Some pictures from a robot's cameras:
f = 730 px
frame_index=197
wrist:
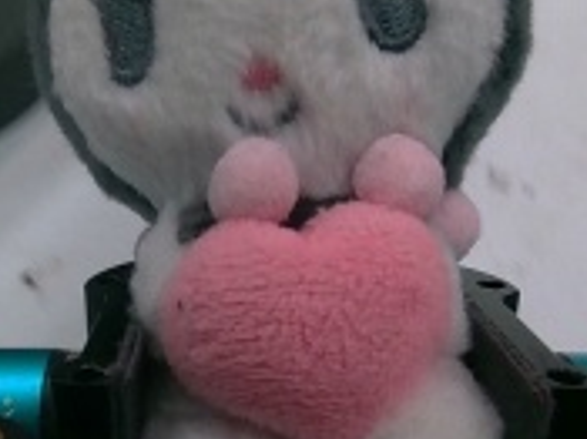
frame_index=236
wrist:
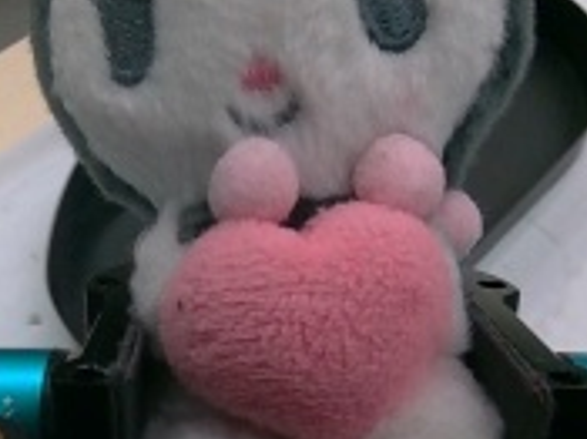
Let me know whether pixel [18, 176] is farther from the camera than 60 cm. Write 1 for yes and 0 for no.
0
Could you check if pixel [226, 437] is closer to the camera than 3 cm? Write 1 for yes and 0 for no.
0
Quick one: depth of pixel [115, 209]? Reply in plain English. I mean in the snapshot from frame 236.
Roughly 33.2 cm.
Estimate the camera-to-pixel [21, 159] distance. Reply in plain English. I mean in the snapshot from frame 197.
That's 22.2 cm.
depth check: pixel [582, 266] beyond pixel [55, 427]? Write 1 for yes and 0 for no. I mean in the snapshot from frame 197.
1
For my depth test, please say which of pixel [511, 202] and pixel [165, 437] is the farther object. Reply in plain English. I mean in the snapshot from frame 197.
Looks like pixel [511, 202].
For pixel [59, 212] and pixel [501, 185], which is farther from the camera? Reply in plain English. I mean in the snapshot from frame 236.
Probably pixel [501, 185].
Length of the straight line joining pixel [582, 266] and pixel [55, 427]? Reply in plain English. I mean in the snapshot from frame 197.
Roughly 18.2 cm in a straight line.
